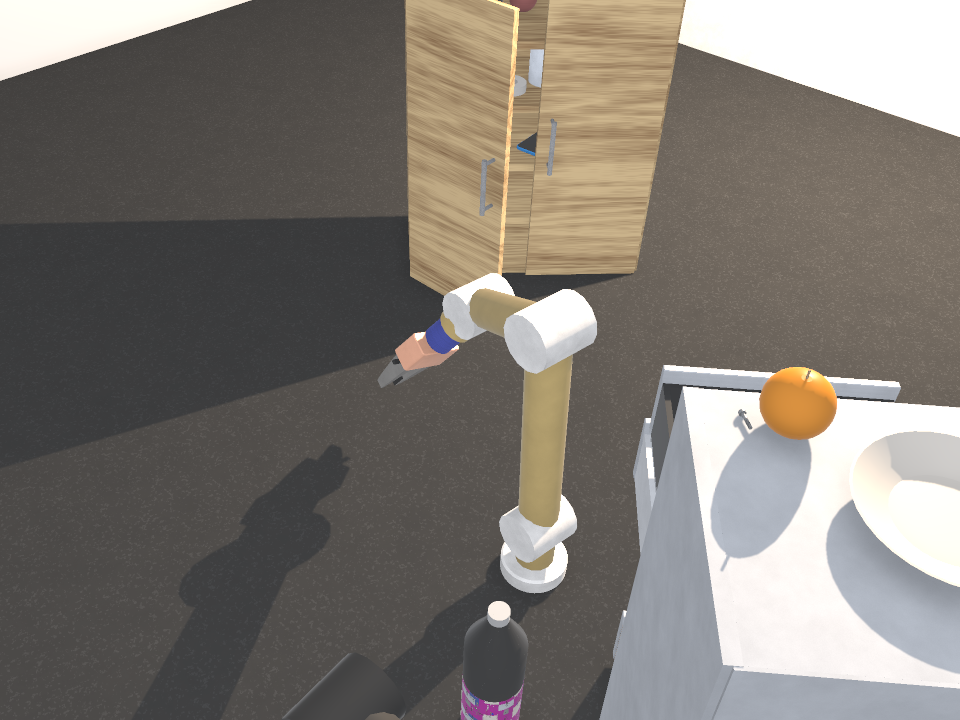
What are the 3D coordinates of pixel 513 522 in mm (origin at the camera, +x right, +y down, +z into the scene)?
(55, 269, 1523)

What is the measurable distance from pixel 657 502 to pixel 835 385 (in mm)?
332

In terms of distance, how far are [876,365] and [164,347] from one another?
62.99 inches

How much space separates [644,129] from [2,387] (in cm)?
148.6

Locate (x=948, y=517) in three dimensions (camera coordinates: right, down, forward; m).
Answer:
(0.423, 0.142, 0.832)

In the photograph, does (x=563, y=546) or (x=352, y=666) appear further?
(x=563, y=546)

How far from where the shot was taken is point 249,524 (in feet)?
5.53

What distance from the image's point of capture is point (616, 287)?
2.27m

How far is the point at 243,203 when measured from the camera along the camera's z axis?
8.195 ft

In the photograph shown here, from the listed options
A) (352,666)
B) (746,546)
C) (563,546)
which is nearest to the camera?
(352,666)

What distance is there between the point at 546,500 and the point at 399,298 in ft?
2.87

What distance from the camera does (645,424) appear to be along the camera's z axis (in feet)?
4.38

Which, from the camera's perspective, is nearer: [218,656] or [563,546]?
[218,656]

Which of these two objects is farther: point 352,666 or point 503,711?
point 503,711

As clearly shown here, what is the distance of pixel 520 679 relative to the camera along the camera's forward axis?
1273 millimetres

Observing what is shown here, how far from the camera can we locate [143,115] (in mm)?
2853

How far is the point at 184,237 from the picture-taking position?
2366 millimetres

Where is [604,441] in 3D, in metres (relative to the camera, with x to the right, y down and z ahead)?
(0.254, 0.166, 1.878)

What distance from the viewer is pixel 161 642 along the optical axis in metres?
1.50

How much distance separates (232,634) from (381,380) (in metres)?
0.54

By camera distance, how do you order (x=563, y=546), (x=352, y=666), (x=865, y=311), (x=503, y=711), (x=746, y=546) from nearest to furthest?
(x=352, y=666)
(x=746, y=546)
(x=503, y=711)
(x=563, y=546)
(x=865, y=311)

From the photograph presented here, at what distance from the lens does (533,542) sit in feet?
4.93

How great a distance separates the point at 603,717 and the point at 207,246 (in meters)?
1.54
